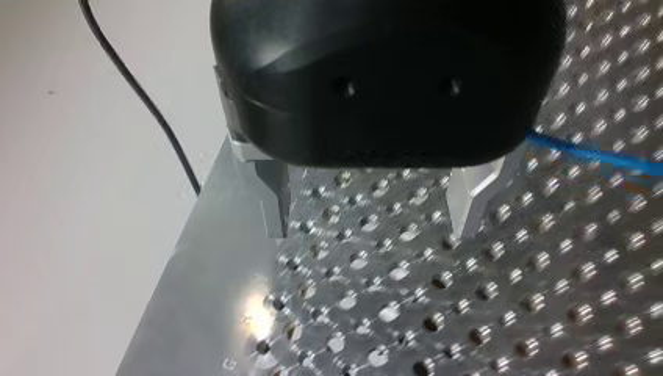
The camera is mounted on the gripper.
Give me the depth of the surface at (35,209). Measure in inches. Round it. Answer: roughly 43 in
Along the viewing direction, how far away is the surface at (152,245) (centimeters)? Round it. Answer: roughly 103 cm
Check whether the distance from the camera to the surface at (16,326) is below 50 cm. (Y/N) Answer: N
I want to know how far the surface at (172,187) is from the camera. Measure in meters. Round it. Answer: roughly 1.08 m
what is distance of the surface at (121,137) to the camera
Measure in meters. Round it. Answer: roughly 1.15 m
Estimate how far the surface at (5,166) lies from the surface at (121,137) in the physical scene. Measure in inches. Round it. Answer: roughly 11 in
